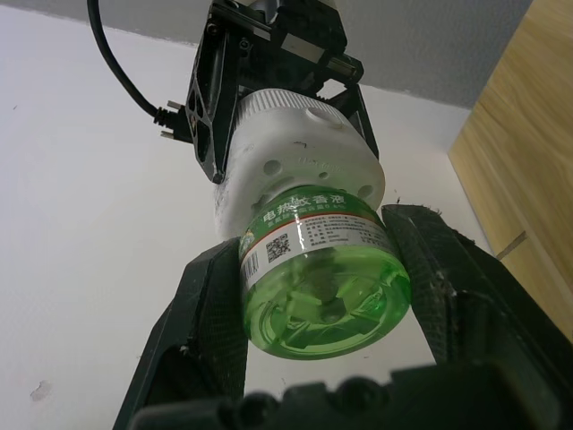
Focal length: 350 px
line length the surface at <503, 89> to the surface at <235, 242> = 44.7 centimeters.
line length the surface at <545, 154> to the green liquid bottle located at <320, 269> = 37.0 centimeters.
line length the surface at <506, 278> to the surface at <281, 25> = 14.5 centimeters.
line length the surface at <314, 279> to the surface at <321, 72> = 11.4 centimeters.
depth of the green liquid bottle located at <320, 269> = 7.7 centimeters.
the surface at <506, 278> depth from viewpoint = 6.6 centimeters.
